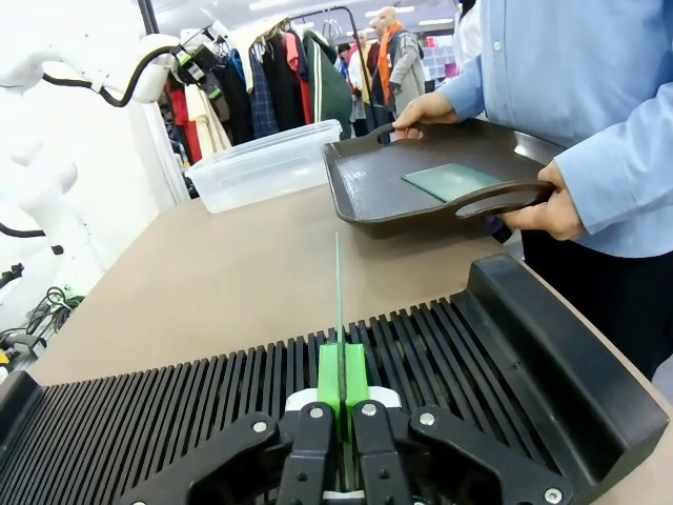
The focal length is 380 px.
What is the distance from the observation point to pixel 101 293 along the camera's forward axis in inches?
21.00

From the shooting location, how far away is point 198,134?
1.844 meters

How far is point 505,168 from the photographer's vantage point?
0.419 meters

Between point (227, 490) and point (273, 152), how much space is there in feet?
2.154

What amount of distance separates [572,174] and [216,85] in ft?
2.220

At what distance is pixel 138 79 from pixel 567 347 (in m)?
0.865

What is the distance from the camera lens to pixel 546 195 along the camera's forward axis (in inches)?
12.41

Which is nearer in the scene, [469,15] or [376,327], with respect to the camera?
[376,327]

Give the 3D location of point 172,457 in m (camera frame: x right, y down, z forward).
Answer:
(-0.101, 0.120, 0.196)

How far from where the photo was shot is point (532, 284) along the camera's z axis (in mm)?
223

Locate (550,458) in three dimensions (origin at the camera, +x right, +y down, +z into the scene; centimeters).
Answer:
(10.0, 9.2, 14.1)

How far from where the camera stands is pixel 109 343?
1.247 ft

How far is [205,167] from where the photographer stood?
69.0cm

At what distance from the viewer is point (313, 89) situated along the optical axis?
1695mm

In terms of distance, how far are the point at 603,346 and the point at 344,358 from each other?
0.137m

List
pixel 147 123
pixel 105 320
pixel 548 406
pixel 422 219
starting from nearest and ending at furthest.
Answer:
pixel 548 406 < pixel 422 219 < pixel 105 320 < pixel 147 123

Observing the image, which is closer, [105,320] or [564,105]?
[564,105]

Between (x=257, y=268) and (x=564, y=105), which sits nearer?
(x=564, y=105)

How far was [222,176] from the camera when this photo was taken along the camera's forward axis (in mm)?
700

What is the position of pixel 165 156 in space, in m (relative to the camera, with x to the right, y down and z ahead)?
(-1.015, -0.623, 2.033)

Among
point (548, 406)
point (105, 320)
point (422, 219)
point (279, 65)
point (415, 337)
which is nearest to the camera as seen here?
point (548, 406)

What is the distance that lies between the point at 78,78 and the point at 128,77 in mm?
165

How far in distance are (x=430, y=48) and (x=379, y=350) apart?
892.3cm
